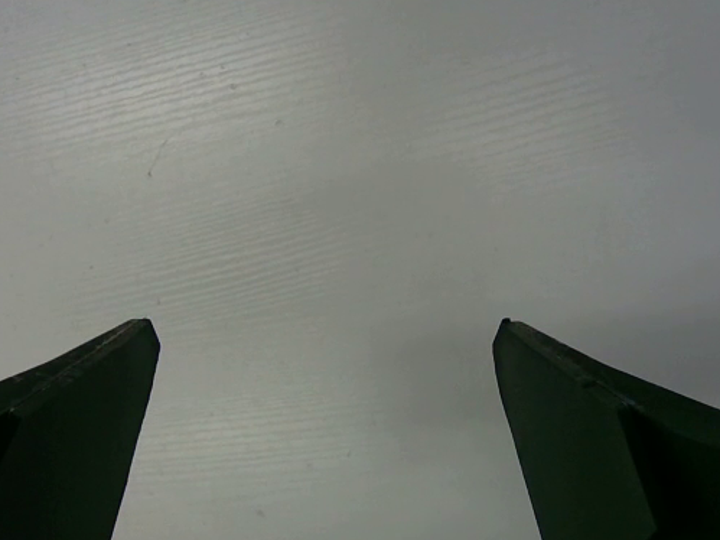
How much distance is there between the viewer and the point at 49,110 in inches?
11.37

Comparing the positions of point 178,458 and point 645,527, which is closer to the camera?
point 645,527

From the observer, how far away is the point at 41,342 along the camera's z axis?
12.31 inches

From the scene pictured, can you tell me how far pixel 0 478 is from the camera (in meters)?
0.08

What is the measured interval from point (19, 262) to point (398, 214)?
0.699 ft

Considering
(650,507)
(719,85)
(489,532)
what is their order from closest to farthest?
1. (650,507)
2. (719,85)
3. (489,532)

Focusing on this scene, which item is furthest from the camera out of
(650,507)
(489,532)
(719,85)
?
(489,532)

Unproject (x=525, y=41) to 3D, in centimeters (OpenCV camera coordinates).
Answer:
(7.5, -10.4, 25.8)

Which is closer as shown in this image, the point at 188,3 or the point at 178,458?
the point at 188,3

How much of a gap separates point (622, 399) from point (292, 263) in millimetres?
211

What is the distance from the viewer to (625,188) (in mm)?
265

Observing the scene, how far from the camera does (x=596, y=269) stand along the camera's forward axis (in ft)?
0.89

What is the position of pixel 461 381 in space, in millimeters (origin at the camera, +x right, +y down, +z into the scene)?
(50, 55, 289)

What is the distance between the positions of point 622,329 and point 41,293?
30.4cm

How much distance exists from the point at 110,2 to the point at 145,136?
0.07 metres

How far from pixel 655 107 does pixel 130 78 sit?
25.1 centimetres

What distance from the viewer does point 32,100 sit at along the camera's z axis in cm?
28.9

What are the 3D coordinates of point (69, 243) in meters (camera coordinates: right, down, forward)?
(-0.159, -0.015, 0.300)

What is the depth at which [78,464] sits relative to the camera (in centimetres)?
10.3

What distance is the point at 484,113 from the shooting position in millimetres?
266

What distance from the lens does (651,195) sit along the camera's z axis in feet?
0.87

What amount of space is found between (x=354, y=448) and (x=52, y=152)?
8.88 inches

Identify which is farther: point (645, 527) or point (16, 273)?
point (16, 273)
